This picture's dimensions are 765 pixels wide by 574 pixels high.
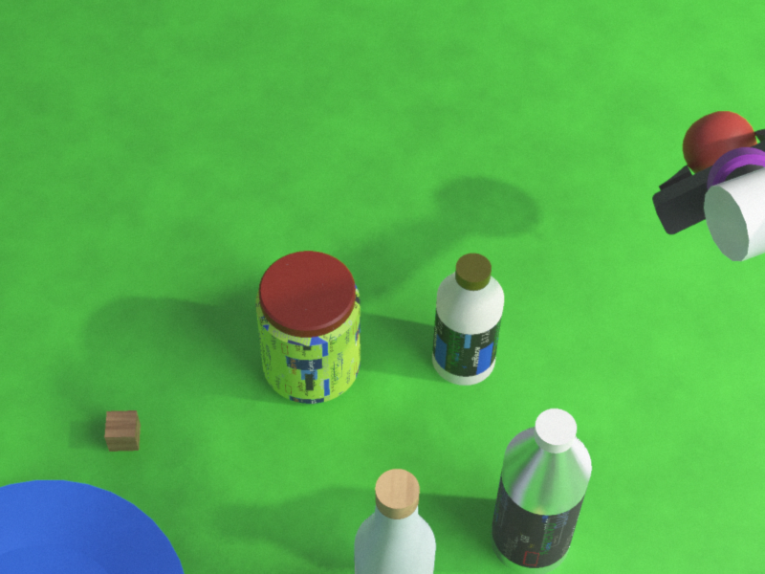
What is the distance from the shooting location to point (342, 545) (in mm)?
1184

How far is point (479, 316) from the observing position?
1189mm

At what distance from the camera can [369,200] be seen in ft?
4.571

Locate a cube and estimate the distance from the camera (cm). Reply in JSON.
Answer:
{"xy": [122, 430], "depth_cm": 121.4}

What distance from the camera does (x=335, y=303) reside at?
1175 millimetres

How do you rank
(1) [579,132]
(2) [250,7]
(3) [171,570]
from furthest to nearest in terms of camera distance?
(2) [250,7], (1) [579,132], (3) [171,570]

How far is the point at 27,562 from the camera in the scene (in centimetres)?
116.8

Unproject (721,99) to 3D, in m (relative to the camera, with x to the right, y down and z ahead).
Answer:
(0.356, -0.197, 1.475)

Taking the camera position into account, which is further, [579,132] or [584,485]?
[579,132]

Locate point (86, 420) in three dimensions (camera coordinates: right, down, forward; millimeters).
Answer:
(-263, 119, 1249)

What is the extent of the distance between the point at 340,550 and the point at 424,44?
592mm

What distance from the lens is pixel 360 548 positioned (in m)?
1.022

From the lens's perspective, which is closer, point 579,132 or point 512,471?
point 512,471

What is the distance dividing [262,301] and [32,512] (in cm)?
26.4

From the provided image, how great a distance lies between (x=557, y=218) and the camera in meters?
1.383

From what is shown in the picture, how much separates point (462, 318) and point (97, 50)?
56.3cm

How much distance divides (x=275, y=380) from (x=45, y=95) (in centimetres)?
44.3

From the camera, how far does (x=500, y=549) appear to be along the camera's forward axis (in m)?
1.162
